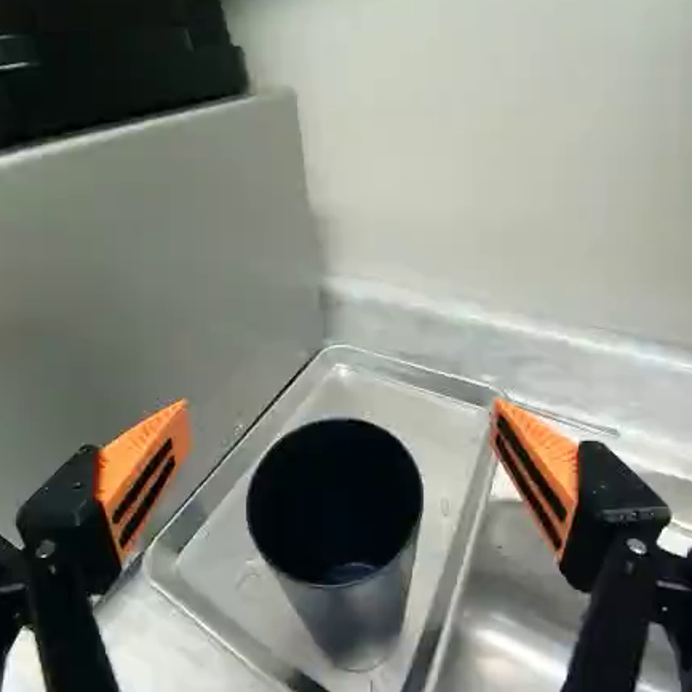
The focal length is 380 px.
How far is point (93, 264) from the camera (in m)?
0.225
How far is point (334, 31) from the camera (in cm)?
36.2
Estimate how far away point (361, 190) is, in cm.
43.9
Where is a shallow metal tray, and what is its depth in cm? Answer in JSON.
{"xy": [213, 572], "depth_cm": 31.6}
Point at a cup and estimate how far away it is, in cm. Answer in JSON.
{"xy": [355, 614], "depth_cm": 17.9}
